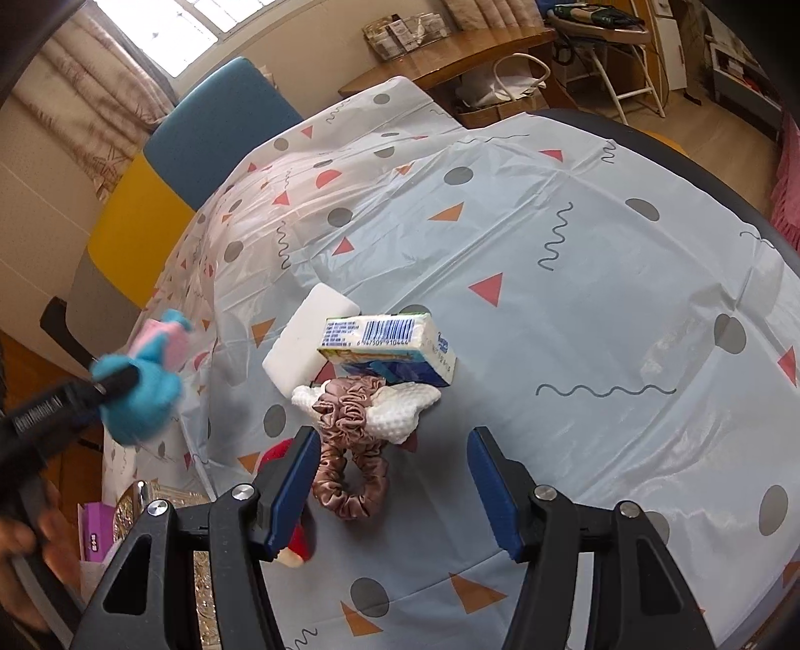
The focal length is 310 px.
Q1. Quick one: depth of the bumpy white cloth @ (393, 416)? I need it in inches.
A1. 6.4 in, roughly.

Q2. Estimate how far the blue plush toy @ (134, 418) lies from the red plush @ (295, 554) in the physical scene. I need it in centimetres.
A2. Somewhere around 16.1 cm.

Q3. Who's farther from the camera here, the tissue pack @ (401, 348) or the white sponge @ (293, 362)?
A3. The white sponge sits farther back.

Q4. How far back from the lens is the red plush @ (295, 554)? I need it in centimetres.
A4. Approximately 18.4 cm.

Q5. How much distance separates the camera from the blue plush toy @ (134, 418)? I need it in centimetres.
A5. The blue plush toy @ (134, 418) sits about 16.9 cm away.

